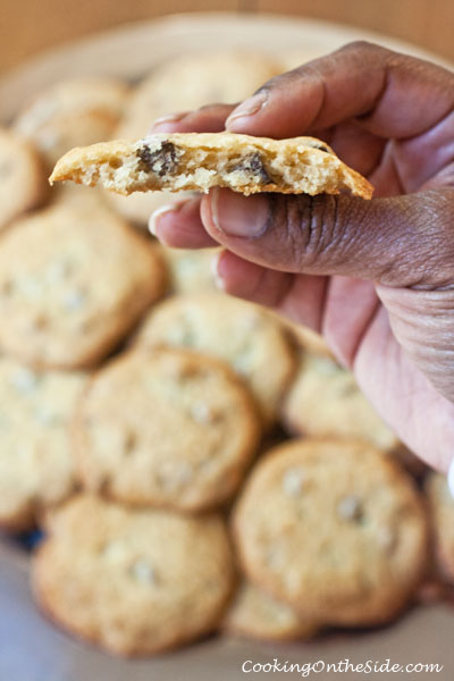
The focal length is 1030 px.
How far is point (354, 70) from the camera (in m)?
0.30
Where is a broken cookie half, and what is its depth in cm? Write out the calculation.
Location: (211, 165)
Endpoints: (57, 162), (370, 185)
Size in the image = √((370 - 57)² + (185 - 162)²) = 314 px
Real size ≈ 7.4 cm
Distance = focal length × real size / size in the image = 1030 × 7.4 / 314 = 24.3 cm
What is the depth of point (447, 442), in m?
0.32
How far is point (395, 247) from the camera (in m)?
0.25
